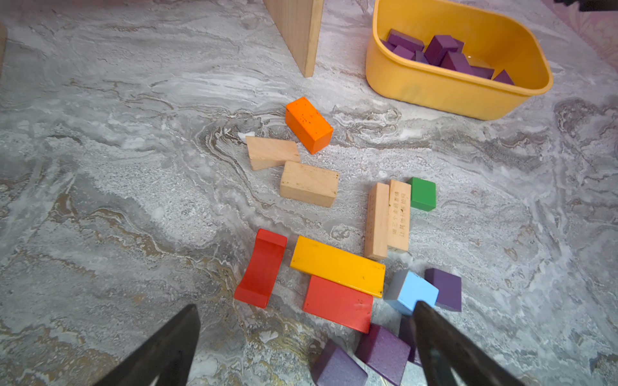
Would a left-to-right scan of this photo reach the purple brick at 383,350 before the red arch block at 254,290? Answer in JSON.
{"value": "no"}
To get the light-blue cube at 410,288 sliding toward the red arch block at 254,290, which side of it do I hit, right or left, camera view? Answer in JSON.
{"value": "right"}
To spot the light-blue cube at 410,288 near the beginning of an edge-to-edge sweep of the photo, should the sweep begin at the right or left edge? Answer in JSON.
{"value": "right"}
